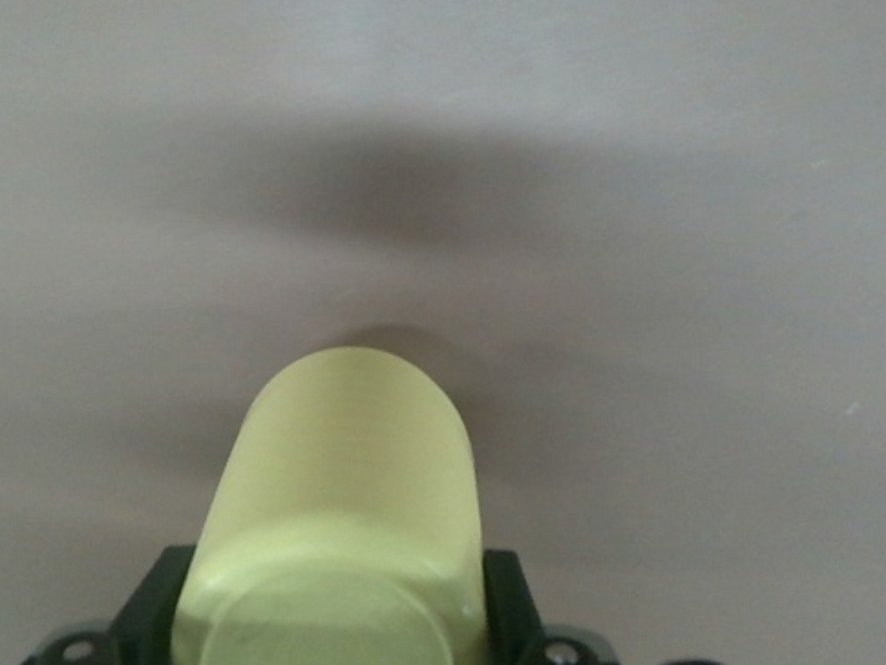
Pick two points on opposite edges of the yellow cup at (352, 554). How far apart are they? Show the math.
Actual size ≈ 5.5 cm
Edges: (196, 554), (481, 554)
Apparent size = 481 − 196 = 285 px
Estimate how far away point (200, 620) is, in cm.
12.4
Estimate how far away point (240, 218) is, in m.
0.229
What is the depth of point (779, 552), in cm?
25.1
